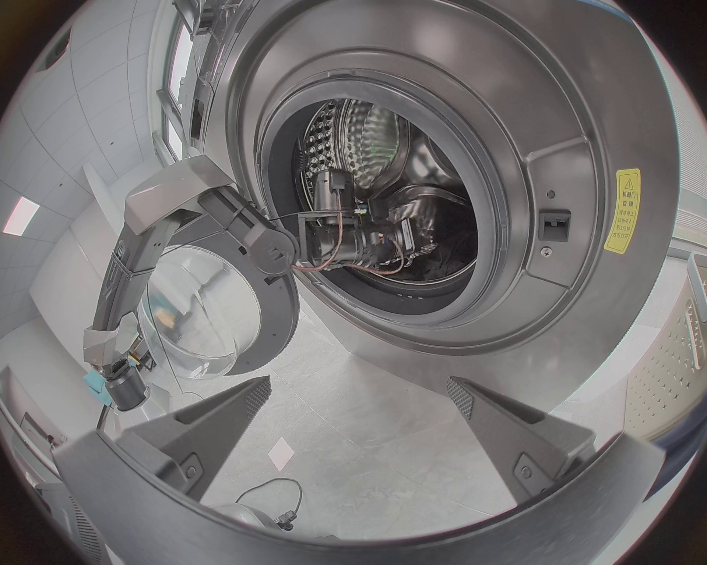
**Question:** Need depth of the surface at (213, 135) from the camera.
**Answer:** The distance between the lens and the surface at (213, 135) is 8.6 inches.

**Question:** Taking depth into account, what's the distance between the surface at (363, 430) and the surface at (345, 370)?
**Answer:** The straight-line distance between the surface at (363, 430) and the surface at (345, 370) is 8.7 inches.

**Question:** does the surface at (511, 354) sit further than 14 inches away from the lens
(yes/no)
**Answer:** no

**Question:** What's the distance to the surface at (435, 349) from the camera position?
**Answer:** In camera coordinates, the surface at (435, 349) has a depth of 11.1 inches.

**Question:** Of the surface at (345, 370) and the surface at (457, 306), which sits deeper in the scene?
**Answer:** Ranking the surface at (345, 370) and the surface at (457, 306) by depth, the farther comes out as the surface at (345, 370).

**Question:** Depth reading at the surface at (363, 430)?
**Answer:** Along the camera's viewing axis, the surface at (363, 430) is 17.5 inches out.

